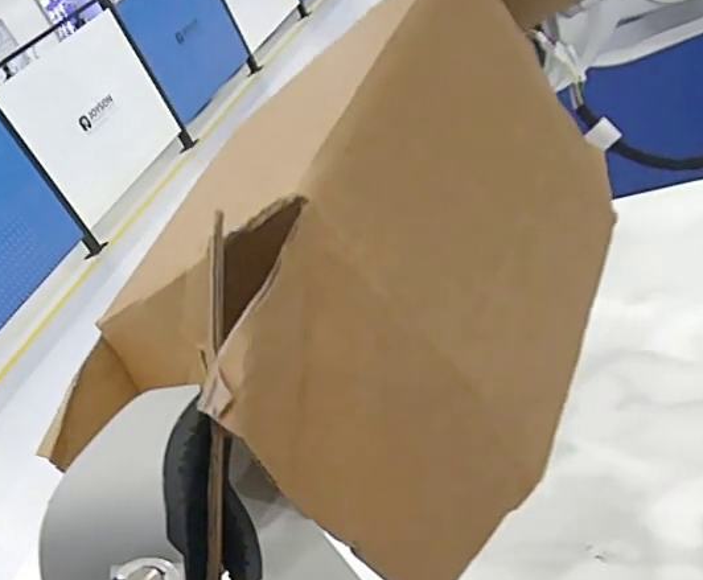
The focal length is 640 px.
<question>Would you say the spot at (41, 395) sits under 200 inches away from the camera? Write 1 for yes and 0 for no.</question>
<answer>1</answer>
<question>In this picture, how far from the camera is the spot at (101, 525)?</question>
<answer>3.5 inches.</answer>
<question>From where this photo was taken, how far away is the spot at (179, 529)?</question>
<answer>3.7 inches.</answer>
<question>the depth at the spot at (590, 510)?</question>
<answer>14.8 inches.</answer>
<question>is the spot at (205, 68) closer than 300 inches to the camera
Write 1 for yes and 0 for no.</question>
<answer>1</answer>
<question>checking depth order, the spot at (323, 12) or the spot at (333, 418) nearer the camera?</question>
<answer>The spot at (333, 418).</answer>
